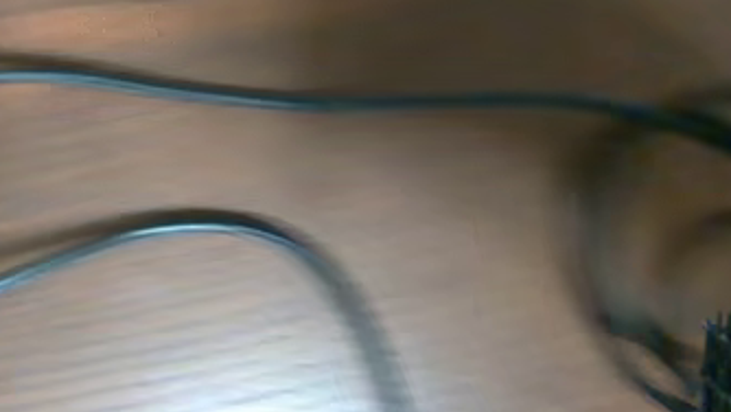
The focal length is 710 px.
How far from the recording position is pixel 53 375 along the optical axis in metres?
0.221

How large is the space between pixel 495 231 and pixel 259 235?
0.074m

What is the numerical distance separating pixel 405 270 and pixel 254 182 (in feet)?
0.180

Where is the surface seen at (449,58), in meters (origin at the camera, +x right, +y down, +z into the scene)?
(0.027, -0.047, 0.227)

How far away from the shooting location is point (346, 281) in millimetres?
224

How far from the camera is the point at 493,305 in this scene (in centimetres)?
22.5

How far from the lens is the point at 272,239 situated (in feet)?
0.735

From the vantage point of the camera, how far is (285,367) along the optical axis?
0.223m

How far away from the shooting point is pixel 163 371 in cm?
22.2

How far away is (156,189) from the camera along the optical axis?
0.734 ft

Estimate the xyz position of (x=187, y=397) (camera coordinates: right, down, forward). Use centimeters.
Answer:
(-5.6, 6.0, 22.2)

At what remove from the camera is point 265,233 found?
224mm

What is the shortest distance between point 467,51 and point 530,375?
10.3 centimetres

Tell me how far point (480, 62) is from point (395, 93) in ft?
0.095

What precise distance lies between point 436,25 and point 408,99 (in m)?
0.026

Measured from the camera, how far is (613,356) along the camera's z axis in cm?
22.5

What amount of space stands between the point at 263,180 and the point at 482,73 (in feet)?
0.254

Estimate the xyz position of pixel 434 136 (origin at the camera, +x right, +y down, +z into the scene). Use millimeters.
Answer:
(21, -22, 226)
